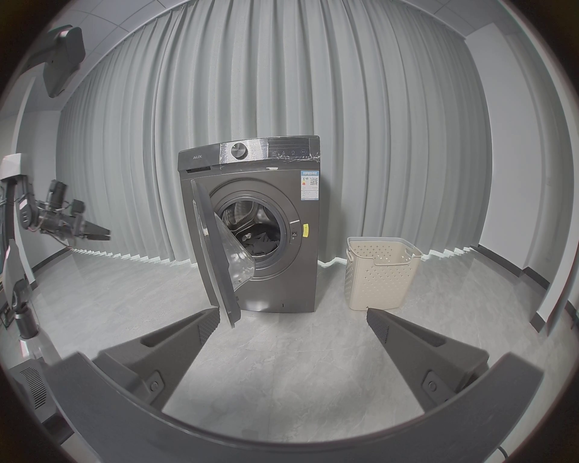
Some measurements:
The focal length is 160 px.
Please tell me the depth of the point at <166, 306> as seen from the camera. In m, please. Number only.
0.772

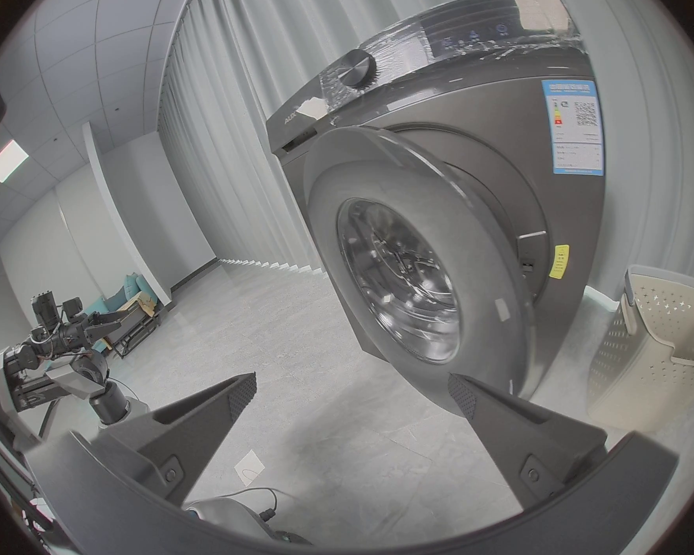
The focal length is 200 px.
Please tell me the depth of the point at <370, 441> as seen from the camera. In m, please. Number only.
0.499

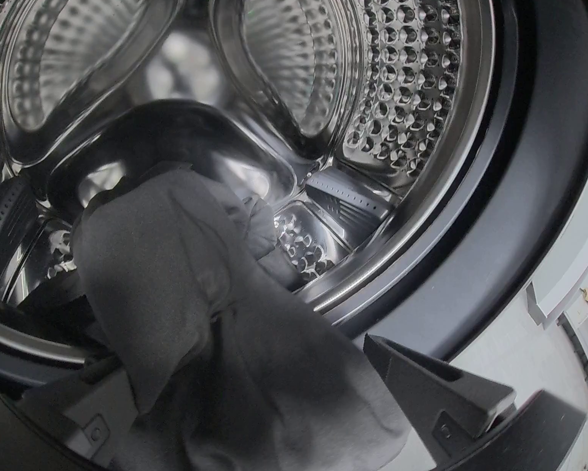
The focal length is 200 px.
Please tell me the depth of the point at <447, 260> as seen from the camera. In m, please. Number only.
0.108

